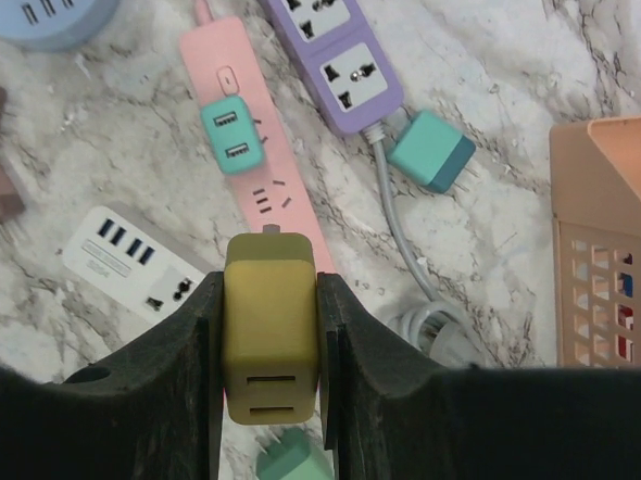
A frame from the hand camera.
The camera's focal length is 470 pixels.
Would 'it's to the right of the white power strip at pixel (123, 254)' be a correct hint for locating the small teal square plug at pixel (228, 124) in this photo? yes
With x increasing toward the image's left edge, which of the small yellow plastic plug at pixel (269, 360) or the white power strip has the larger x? the white power strip
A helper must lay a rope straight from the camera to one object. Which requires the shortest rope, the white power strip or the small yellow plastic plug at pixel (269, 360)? the small yellow plastic plug
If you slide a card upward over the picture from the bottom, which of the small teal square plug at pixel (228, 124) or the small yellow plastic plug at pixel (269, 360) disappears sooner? the small yellow plastic plug
